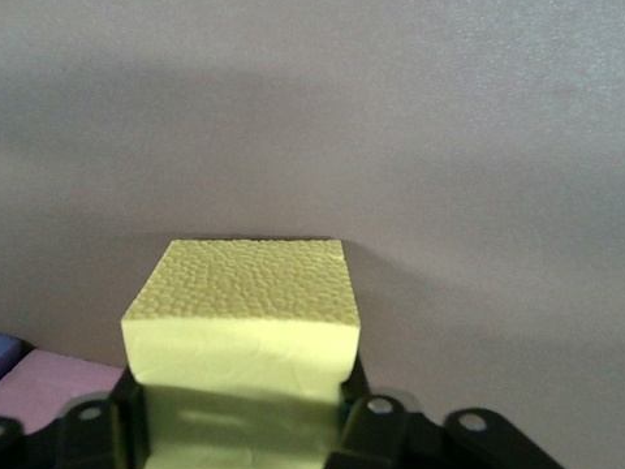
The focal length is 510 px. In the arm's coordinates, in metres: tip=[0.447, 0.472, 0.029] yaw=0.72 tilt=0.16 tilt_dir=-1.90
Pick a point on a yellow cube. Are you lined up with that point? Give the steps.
Yellow cube: pixel (244, 362)
Spot straight below the gripper: (248, 358)
Offset right in the image ~ 0.007 m
Offset up in the image ~ 0.020 m
Image right, in the arm's axes = (cos(yaw), sin(yaw)) = (cos(0.72), sin(0.72)) = (0.752, 0.659)
Image up, in the arm's axes = (-sin(yaw), cos(yaw)) = (-0.659, 0.752)
Move = offset right * image right + offset up * image up = 0.007 * (0.752, 0.659) + 0.020 * (-0.659, 0.752) = (-0.008, 0.020) m
Goal = tip + move = (0.447, 0.472) + (-0.008, 0.020) = (0.439, 0.492) m
Length of the move = sqrt((-0.008)**2 + 0.020**2) = 0.022 m
Lined up (within 0.02 m)? 0.022 >= 0.02, so no
